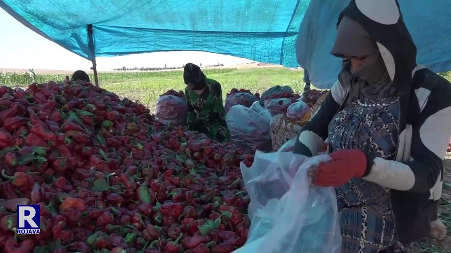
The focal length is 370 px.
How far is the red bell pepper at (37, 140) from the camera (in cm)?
180.0
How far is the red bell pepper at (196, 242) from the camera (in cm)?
150.6
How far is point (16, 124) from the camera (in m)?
1.839
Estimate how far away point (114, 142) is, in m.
2.162
